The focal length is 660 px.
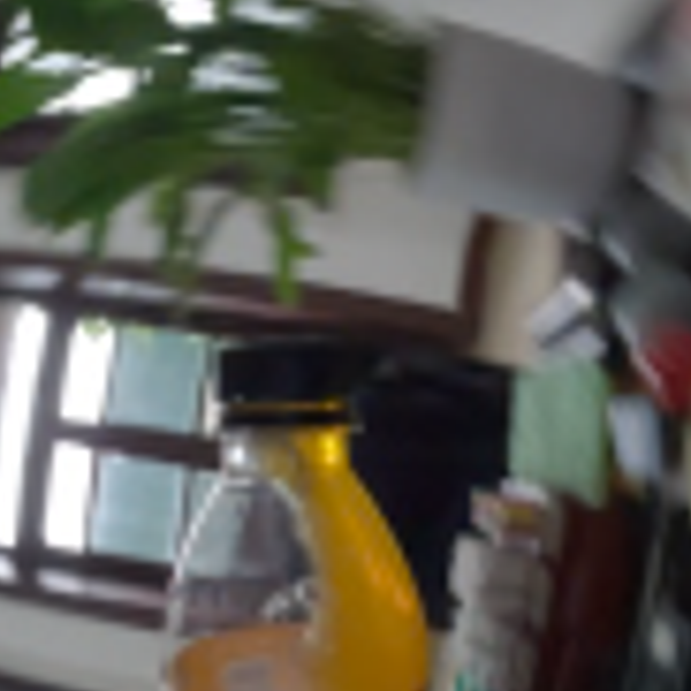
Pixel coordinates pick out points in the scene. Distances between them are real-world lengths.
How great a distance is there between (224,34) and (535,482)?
19.52 inches

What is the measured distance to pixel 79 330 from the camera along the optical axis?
159.14 inches

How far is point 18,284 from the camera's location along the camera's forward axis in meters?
3.91

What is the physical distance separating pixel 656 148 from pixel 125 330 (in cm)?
398.1

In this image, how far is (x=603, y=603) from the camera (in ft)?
1.31

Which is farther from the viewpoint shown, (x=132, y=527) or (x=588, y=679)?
(x=132, y=527)

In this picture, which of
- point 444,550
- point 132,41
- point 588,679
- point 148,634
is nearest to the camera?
point 588,679

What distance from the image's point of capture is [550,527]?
1.446ft

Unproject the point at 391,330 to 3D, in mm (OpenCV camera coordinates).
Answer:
(263, -94, 3820)

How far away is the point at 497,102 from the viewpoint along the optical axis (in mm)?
512

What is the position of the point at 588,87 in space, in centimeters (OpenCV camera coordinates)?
(20.3, -22.2, 49.9)

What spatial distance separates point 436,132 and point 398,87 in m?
0.10

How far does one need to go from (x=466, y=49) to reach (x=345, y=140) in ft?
0.53

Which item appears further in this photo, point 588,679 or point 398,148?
point 398,148

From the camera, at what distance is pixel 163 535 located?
3.95m

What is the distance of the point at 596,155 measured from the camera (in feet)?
1.71

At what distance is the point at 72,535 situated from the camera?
151.71 inches
